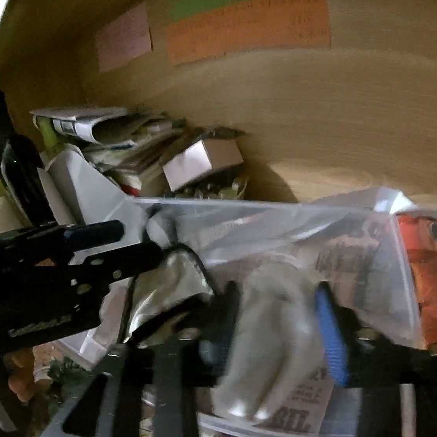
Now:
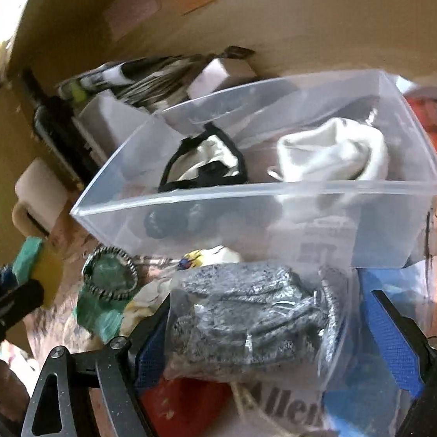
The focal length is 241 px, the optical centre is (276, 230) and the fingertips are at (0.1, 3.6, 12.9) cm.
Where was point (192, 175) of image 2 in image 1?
[159, 305]
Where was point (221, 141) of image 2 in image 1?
[193, 260]
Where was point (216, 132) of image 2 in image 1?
[186, 250]
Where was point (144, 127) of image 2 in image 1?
[112, 215]
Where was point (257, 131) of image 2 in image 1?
[235, 241]
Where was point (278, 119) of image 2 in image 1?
[260, 231]
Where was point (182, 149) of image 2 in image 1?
[148, 262]
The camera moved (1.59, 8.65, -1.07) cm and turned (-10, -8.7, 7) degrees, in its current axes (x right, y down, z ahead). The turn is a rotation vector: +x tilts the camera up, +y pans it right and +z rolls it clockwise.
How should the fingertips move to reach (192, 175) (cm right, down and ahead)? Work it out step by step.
Match in image 1: (159, 305)
Lens distortion: too large to triangulate
Depth by eye ≈ 22.4 cm
Right of the camera ≈ -8.3 cm
Down from the camera ≈ -5.4 cm
Offset = (right, down, depth) - fingertips = (-8.3, -5.4, 22.4) - (0.1, 3.6, 12.9) = (-8.4, -9.0, 9.5) cm
If I closed now, would that point be between the fingertips? no
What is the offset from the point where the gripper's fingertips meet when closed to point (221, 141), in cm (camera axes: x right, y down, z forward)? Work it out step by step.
Match in image 1: (193, 260)
Lens distortion: too large to triangulate
Depth by eye ≈ 22.5 cm
Right of the camera ≈ -5.5 cm
Down from the camera ≈ -8.9 cm
Offset = (right, down, depth) - fingertips = (-5.5, -8.9, 22.5) - (0.1, 3.6, 12.9) = (-5.6, -12.5, 9.6) cm
If I closed now, would that point be between the fingertips? no
